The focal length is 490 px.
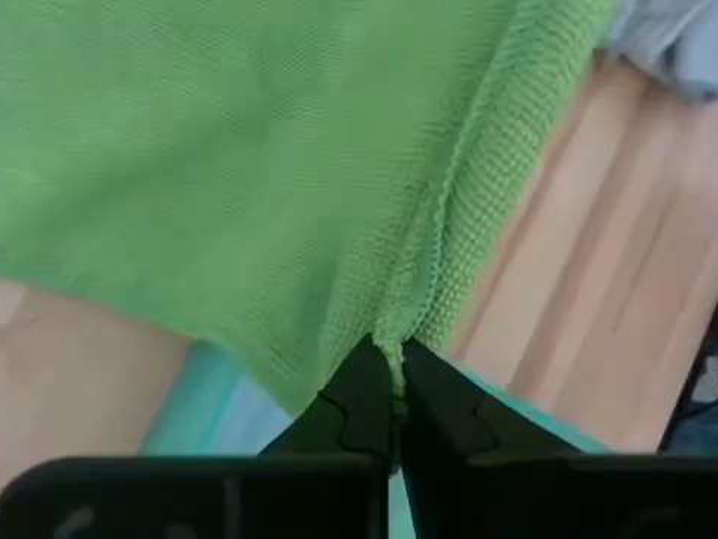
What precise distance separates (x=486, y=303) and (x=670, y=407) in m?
0.225

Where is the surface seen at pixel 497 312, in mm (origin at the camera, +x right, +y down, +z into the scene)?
(76, 24, 270)

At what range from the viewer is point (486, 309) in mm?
266

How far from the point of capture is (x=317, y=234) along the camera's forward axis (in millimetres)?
174

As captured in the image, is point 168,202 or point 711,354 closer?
point 168,202

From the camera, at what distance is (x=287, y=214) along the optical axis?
18.0 cm

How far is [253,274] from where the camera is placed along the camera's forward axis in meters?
0.176

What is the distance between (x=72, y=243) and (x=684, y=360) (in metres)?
0.419

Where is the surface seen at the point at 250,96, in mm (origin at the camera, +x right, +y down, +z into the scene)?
(-42, -66, 184)

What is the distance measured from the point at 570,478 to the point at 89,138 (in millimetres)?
173

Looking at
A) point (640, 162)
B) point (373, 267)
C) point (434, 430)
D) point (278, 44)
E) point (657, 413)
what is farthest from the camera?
point (657, 413)

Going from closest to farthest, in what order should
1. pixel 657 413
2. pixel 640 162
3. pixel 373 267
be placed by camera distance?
pixel 373 267, pixel 640 162, pixel 657 413

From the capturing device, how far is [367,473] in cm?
3.6

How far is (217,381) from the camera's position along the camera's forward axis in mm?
194

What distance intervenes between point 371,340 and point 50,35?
14.5cm

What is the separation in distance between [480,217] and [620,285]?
255 millimetres

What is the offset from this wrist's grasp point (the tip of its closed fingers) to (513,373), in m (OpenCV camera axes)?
(0.083, 0.040, 0.174)

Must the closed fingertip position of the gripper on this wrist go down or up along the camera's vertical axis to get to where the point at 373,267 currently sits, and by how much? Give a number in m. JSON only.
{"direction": "up", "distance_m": 0.021}

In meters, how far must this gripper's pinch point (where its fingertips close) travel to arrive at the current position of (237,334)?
0.081

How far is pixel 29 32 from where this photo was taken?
14.9 centimetres

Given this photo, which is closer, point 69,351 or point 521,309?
point 69,351

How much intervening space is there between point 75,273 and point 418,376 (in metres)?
0.136

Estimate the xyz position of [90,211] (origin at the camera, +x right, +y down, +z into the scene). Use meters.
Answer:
(-0.093, -0.020, 0.163)

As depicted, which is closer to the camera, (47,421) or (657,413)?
(47,421)

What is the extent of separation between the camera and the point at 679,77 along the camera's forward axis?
0.939ft

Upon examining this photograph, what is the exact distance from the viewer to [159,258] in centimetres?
17.5

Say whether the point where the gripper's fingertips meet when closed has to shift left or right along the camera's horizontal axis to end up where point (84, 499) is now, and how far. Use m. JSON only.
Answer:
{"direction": "left", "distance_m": 0.027}
